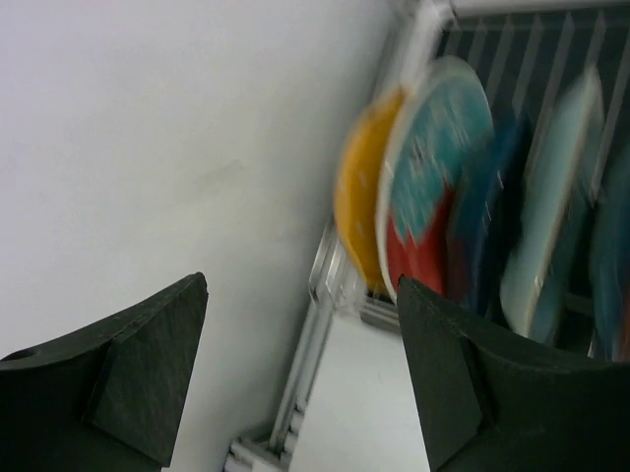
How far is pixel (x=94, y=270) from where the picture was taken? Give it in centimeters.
It's about 35.4 cm away.
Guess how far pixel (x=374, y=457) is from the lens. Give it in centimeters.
It's roughly 45.7 cm from the lens.
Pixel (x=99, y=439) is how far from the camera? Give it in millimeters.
About 77 mm.
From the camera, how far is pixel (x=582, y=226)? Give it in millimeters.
That's 366 mm.
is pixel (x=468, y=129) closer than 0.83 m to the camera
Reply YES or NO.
YES
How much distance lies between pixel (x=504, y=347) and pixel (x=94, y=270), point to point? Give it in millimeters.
Approximately 370 mm.
